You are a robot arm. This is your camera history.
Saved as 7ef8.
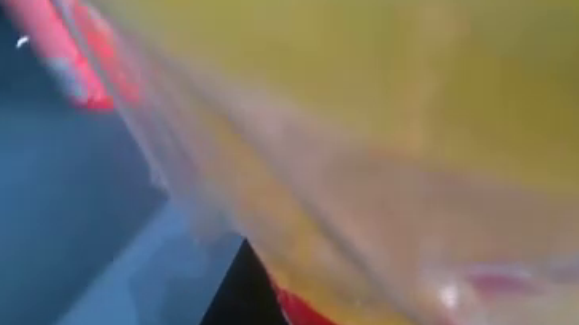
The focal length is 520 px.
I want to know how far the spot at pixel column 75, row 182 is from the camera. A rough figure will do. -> 316mm
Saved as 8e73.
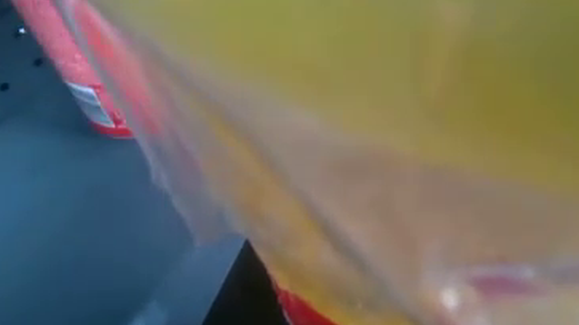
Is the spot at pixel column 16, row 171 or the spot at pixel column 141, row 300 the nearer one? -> the spot at pixel column 141, row 300
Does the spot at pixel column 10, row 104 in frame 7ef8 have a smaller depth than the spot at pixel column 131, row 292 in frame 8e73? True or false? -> false
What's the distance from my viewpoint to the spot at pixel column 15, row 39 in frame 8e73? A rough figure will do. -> 322mm
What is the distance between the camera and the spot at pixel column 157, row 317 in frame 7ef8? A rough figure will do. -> 261mm
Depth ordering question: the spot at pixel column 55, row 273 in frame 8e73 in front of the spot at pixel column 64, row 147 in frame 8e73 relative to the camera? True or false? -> true
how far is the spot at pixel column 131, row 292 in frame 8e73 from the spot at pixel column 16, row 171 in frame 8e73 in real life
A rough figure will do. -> 104mm
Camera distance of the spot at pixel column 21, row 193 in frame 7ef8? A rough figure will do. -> 313mm
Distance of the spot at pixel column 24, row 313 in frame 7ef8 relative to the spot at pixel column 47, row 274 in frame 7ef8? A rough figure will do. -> 21mm
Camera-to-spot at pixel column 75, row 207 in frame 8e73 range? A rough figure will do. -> 297mm
